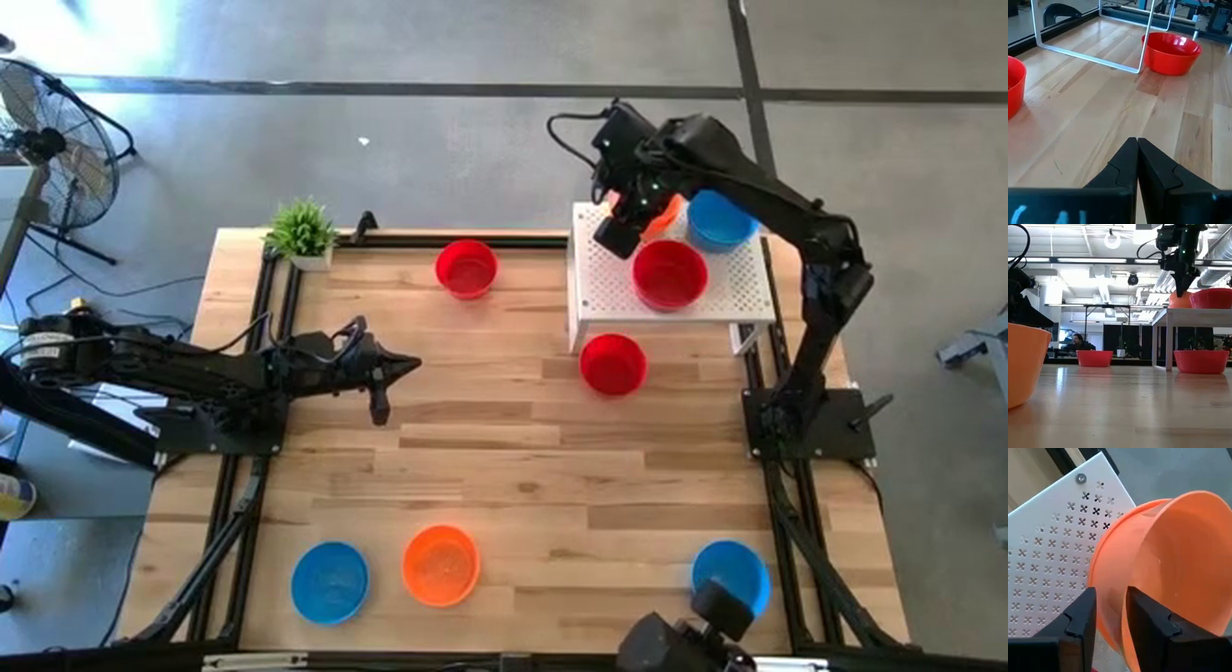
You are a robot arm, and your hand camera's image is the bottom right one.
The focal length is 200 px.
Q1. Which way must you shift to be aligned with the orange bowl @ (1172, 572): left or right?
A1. right

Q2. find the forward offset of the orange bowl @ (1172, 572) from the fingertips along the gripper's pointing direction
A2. 0.066 m

